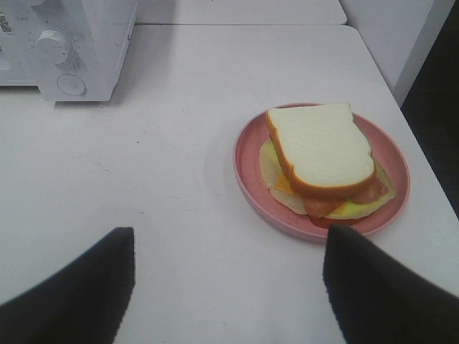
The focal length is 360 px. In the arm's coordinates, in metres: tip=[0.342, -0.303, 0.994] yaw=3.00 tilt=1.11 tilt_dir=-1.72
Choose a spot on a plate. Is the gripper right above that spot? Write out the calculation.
Plate: at (248, 183)
Going straight down, the gripper lands: below the image
Error right in the image ≈ 0.033 m
Error up in the image ≈ 0.211 m
Image right, in the arm's axes = (cos(yaw), sin(yaw)) = (cos(3.00), sin(3.00)) = (-0.990, 0.141)
Image up, in the arm's axes = (-sin(yaw), cos(yaw)) = (-0.141, -0.990)
Move = error right × image right + error up × image up = 0.033 × (-0.990, 0.141) + 0.211 × (-0.141, -0.990) = (-0.062, -0.204) m
Goal = tip + move = (0.342, -0.303) + (-0.062, -0.204) = (0.280, -0.507) m
Distance to move = √((-0.062)² + (-0.204)²) = 0.213 m
Lined up (within 0.02 m)? 0.213 ≥ 0.02, so no
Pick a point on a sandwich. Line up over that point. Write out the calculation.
Sandwich: at (321, 147)
Going straight down, the gripper lands: below the image
Error right in the image ≈ 0.114 m
Error up in the image ≈ 0.230 m
Image right, in the arm's axes = (cos(yaw), sin(yaw)) = (cos(3.00), sin(3.00)) = (-0.990, 0.141)
Image up, in the arm's axes = (-sin(yaw), cos(yaw)) = (-0.141, -0.990)
Move = error right × image right + error up × image up = 0.114 × (-0.990, 0.141) + 0.230 × (-0.141, -0.990) = (-0.145, -0.212) m
Goal = tip + move = (0.342, -0.303) + (-0.145, -0.212) = (0.197, -0.515) m
Distance to move = √((-0.145)² + (-0.212)²) = 0.257 m
Lined up to begin with (within 0.02 m)? 0.257 ≥ 0.02, so no
